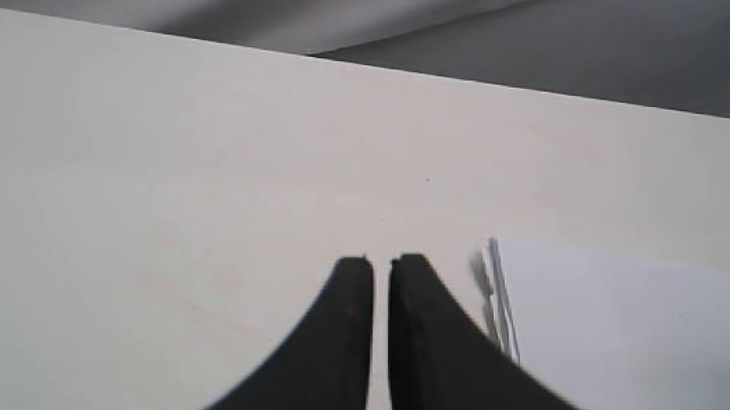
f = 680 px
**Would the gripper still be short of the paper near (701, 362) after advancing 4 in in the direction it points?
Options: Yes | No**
Yes

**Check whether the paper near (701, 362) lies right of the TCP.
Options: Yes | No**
Yes

